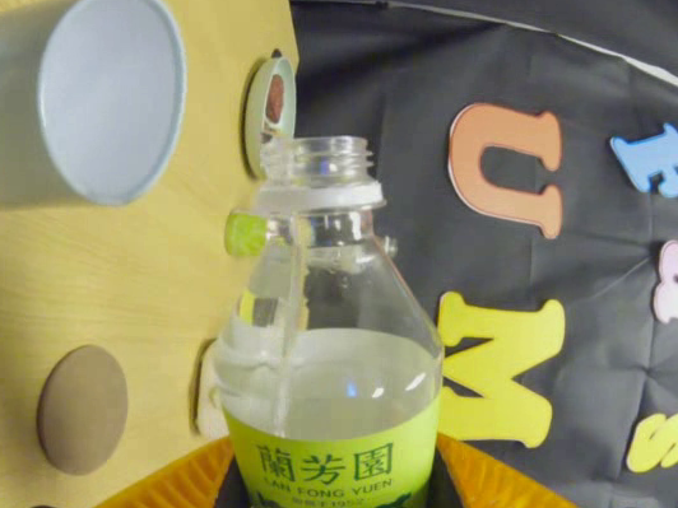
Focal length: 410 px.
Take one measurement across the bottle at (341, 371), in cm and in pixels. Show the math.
True size ≈ 5.9 cm
Edge pixels: (216, 371), (440, 371)
Size in pixels = 440 − 216 = 224 px
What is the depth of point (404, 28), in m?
0.784
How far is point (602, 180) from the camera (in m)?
0.797
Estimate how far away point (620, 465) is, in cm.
73.6
